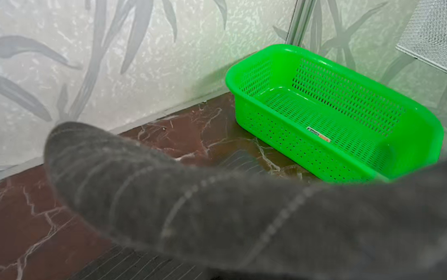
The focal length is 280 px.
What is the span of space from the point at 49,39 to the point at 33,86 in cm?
7.2

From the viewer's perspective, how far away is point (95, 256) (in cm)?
36.6

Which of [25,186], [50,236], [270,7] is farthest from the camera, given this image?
[270,7]

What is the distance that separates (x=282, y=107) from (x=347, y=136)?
151mm

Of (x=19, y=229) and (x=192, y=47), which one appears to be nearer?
(x=19, y=229)

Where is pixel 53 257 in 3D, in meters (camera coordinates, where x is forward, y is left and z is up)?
(0.357, 0.214, -0.137)

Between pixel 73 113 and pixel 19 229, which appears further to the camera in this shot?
pixel 73 113

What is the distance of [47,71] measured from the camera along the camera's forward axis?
41.9cm

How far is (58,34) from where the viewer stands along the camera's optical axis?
401 mm

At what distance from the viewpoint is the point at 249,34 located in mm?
662

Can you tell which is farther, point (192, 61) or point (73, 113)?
point (192, 61)

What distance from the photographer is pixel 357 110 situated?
0.61 m

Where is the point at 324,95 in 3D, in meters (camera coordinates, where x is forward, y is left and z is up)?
(0.647, -0.239, 0.097)

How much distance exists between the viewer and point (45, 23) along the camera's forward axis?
0.38 meters

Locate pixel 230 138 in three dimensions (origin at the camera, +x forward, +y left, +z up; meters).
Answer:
(0.551, -0.014, 0.003)

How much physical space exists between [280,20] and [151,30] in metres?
0.36

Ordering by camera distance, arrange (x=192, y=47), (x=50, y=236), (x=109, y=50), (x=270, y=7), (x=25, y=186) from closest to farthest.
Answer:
(x=50, y=236) → (x=25, y=186) → (x=109, y=50) → (x=192, y=47) → (x=270, y=7)

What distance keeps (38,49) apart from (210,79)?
34.9 centimetres

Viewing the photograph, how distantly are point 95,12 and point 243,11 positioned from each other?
31.6 cm

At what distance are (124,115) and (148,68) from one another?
0.10 m

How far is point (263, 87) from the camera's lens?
65.3 cm

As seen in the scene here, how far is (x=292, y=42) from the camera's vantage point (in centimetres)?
75.2

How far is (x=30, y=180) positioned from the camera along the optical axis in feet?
1.40
